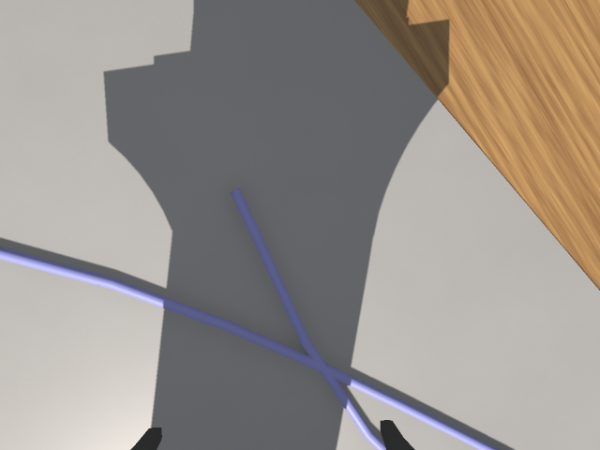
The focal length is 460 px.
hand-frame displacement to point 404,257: 5.7 centimetres to the right, 4.5 centimetres up, 6.2 centimetres forward
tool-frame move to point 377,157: 4.4 centimetres to the right, 8.9 centimetres up, 6.1 centimetres forward
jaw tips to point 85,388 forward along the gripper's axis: 3.9 centimetres
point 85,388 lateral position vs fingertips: 7.8 centimetres to the left
